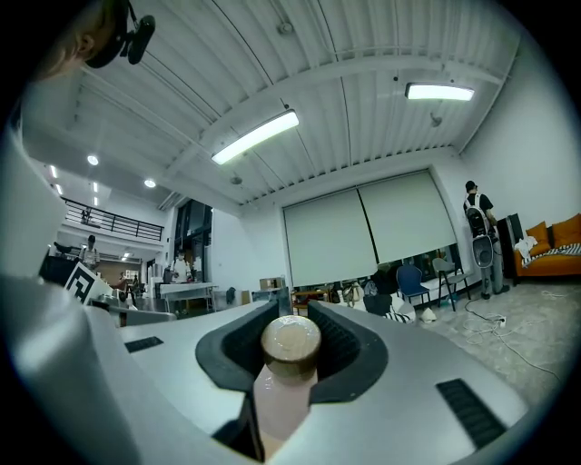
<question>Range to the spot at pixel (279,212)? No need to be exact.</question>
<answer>Approx. 317 cm.</answer>
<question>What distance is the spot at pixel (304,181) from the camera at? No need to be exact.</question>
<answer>Approx. 292 cm.</answer>
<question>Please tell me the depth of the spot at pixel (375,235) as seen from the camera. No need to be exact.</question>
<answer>Approx. 243 cm.</answer>
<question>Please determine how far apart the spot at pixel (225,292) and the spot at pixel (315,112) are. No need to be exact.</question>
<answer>Approx. 392 cm.</answer>
